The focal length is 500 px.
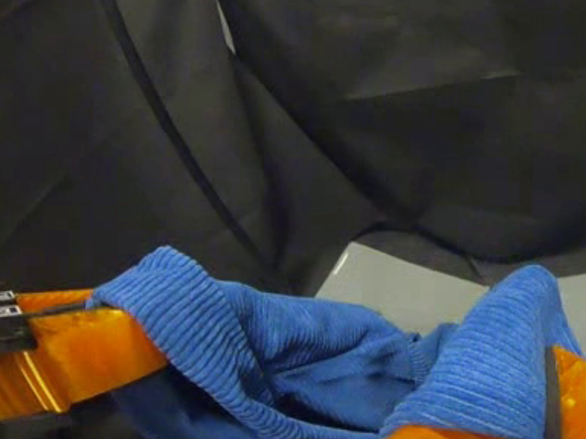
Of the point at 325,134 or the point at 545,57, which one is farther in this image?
the point at 325,134

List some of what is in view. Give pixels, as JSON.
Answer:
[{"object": "garment", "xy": [273, 365]}]

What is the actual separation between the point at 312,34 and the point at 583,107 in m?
0.618

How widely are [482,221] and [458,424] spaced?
1178mm

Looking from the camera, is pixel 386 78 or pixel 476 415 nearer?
pixel 476 415

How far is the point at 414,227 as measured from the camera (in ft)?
4.412

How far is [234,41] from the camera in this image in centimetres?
115.3

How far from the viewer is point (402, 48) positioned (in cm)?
92.9

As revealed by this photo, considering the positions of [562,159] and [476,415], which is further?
[562,159]

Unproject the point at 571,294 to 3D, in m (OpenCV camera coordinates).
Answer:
(0.707, 0.252, 1.133)

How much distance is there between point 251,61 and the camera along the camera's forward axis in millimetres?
1165

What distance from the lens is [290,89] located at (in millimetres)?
1160

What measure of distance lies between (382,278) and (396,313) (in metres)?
0.142

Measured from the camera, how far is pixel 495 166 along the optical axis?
1.036 metres

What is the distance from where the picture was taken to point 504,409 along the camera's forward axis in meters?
0.102

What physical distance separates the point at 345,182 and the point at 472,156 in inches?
18.38

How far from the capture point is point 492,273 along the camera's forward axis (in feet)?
4.175

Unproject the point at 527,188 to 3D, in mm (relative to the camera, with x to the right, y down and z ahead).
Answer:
(544, -77, 1045)
